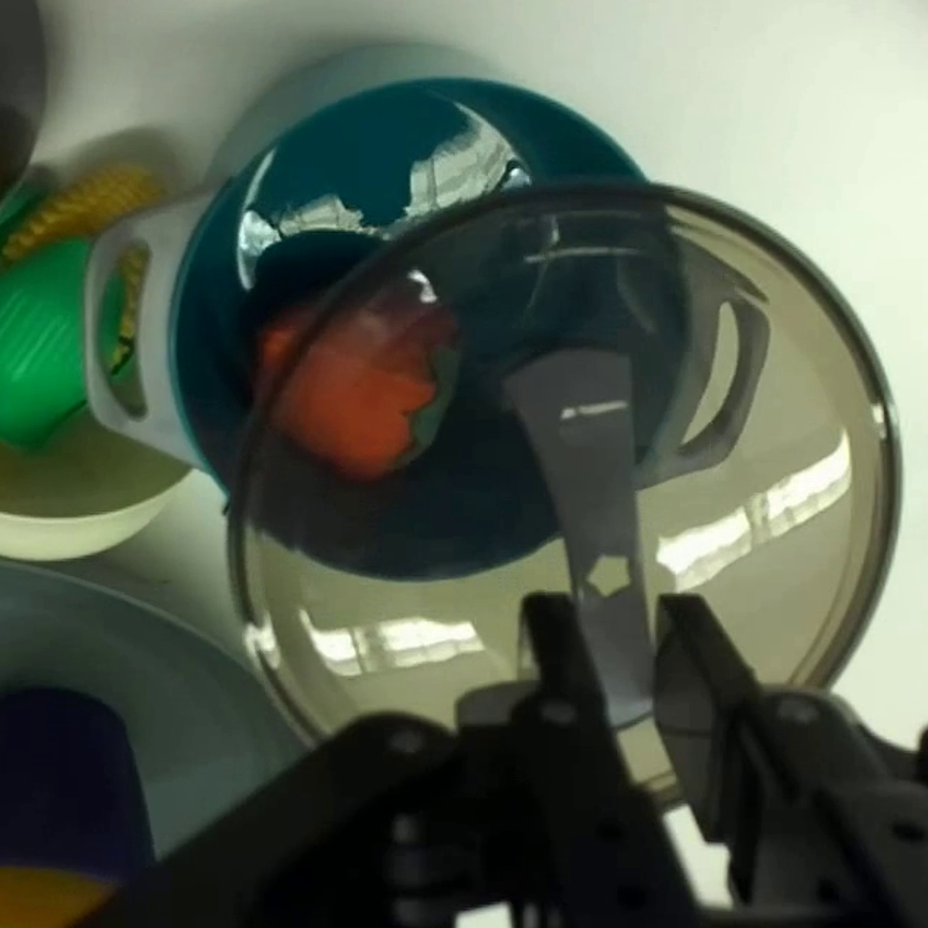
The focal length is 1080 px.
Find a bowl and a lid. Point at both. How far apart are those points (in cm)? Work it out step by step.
Bowl: at (57, 503), depth ~ 25.2 cm
Lid: at (650, 422), depth ~ 17.8 cm
Gap across the image ~ 12.3 cm
Depth gap = 25.2 - 17.8 = 7.4 cm
Total distance = sqrt(gap across the image**2 + depth gap**2) = sqrt(12.3**2 + 7.4**2) = 14.4 cm
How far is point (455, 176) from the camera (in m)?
0.217
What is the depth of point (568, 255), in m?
0.168
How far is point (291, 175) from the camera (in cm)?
20.8
